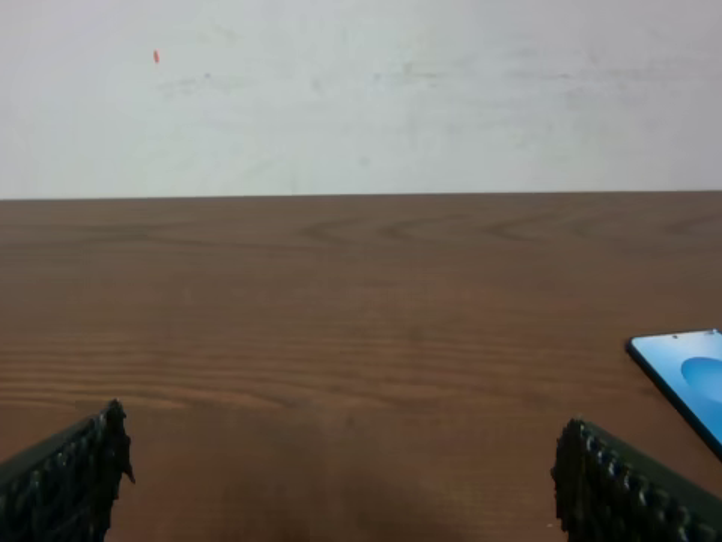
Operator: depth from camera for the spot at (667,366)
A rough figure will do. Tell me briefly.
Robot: Roughly 347 mm from the viewpoint.
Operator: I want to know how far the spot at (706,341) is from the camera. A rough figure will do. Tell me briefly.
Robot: 367 mm.
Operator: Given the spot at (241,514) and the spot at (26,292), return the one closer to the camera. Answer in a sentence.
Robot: That's the spot at (241,514).
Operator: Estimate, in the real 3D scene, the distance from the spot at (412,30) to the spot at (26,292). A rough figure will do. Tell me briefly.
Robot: ~462 mm
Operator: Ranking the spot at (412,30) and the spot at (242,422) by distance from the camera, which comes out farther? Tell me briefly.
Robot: The spot at (412,30), by depth.
